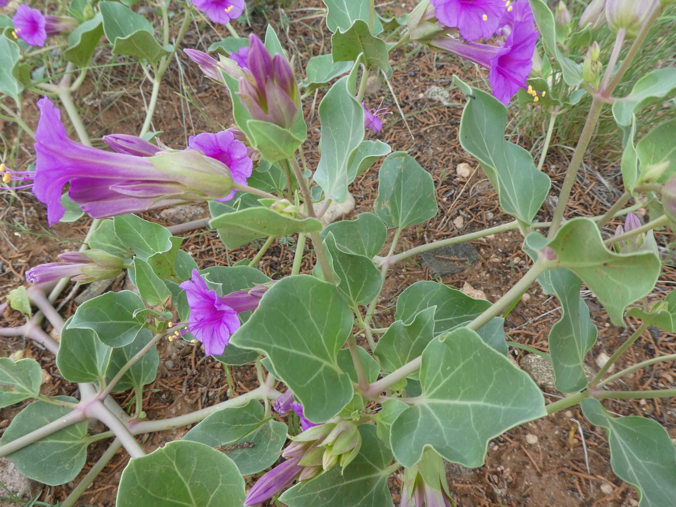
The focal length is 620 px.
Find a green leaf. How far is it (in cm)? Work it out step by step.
Location: (463, 401)
Edge pixels: (394, 454), (513, 365)
Size in the image = √((513 - 394)² + (454 - 365)²) = 149 px
Physical size ≈ 4.7 cm
Depth = focal length × physical size / size in the image = 620 × 4.7 / 149 = 19.6 cm
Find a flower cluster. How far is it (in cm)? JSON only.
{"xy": [126, 172], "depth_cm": 20.5}
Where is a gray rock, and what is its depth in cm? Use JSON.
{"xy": [1, 485], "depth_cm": 28.8}
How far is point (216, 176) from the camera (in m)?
0.203
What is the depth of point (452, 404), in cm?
20.1
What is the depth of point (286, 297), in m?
0.197
